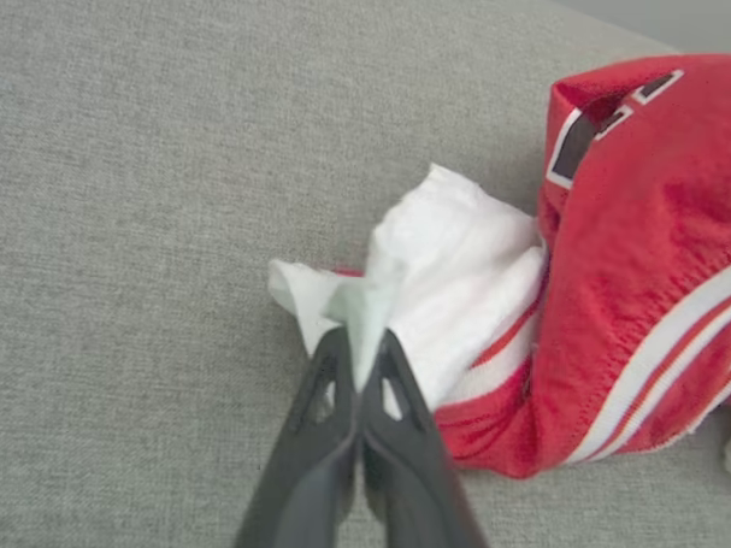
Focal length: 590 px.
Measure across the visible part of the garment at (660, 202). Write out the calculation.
Physical span ≈ 11.6 cm
Opposite edges: (660, 57), (660, 447)
Apparent span = 447 − 57 = 390 px
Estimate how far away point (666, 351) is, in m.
0.156
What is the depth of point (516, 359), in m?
0.159
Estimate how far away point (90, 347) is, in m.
0.155
